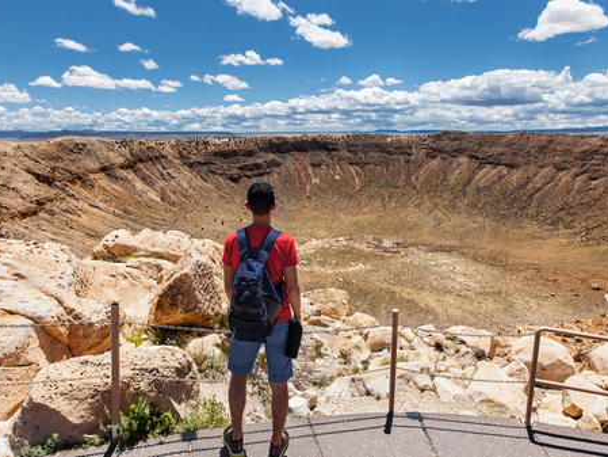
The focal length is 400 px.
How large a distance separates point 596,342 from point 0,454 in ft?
47.7

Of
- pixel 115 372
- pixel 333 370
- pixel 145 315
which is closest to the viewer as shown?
pixel 115 372

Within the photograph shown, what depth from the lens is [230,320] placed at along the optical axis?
11.3 ft

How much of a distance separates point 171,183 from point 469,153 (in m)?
40.1

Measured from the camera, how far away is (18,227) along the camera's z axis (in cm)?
2454

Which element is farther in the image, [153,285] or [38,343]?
[153,285]

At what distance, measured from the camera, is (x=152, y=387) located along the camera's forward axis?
15.1 feet

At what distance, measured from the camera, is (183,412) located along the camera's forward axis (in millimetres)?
4733

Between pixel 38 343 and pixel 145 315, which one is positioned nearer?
pixel 38 343

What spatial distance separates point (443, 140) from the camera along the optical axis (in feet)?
197

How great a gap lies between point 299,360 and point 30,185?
92.8 feet

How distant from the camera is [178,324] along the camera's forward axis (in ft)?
28.4

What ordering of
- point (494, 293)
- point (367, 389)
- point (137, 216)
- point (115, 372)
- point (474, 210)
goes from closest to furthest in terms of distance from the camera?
point (115, 372) → point (367, 389) → point (494, 293) → point (137, 216) → point (474, 210)

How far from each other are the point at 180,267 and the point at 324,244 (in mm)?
27864

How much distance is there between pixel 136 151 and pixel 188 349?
43779mm

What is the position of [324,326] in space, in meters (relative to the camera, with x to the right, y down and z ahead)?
(0.72, 3.34, 13.62)

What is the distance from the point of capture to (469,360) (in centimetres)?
1083

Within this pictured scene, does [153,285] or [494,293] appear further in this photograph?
[494,293]

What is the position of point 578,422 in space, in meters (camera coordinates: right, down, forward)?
(3.28, 2.31, 4.57)

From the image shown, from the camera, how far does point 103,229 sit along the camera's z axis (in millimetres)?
29582

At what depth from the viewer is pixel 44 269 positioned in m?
7.99

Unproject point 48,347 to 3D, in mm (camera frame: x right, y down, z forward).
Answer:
(-3773, 1763, 6123)

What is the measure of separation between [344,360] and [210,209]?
124ft
